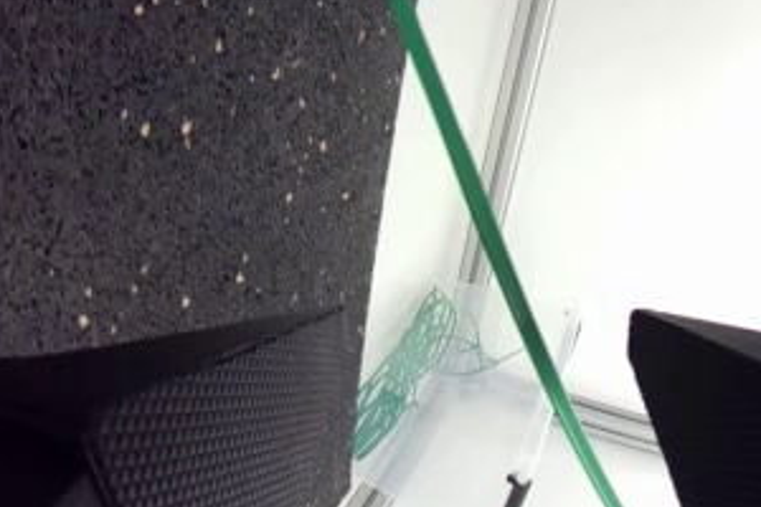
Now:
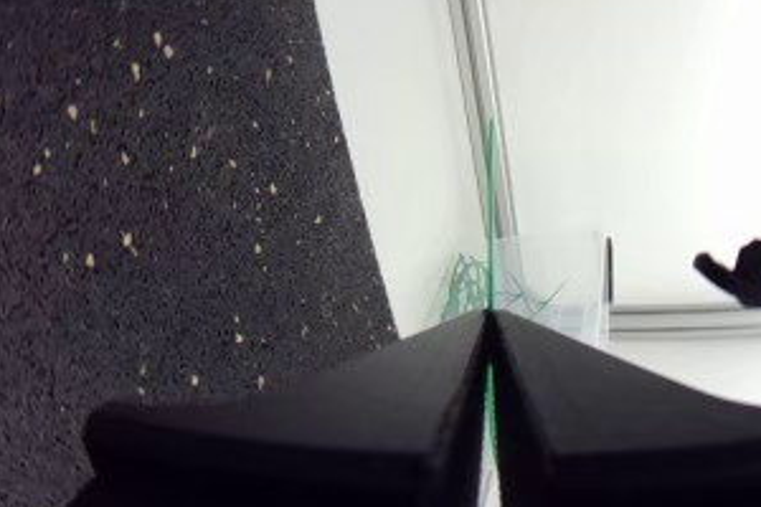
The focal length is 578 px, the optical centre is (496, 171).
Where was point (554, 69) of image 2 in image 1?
[580, 146]
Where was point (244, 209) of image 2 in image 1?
[293, 152]
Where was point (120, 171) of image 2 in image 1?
[209, 55]
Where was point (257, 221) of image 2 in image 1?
[298, 171]
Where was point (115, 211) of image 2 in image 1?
[188, 93]
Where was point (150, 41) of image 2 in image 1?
out of view
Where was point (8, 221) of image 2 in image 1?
[88, 45]
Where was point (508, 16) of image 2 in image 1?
[557, 81]
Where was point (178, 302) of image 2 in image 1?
[203, 216]
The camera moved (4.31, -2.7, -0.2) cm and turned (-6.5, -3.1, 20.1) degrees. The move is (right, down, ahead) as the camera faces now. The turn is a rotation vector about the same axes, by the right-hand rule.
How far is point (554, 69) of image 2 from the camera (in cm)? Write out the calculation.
In image 1: (580, 146)
Lens distortion: small
Without the rotation = (580, 146) rotated by (6.5, 3.1, -20.1) degrees = (587, 47)
Shift in x = 587 − 554 = 33 px
Pixels from centre = 587 − 496 = 91 px
Depth = (focal length × move right − pixels from centre × move ahead) / shift = (578 × 4.31 − 91 × (-0.2)) / 33 = (2491.18 − (-18.2)) / 33 = 2509.38 / 33 = 76.0 cm
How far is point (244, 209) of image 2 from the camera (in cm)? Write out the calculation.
In image 1: (293, 152)
Lens distortion: too large to triangulate
Depth by eye ≈ 28.0 cm
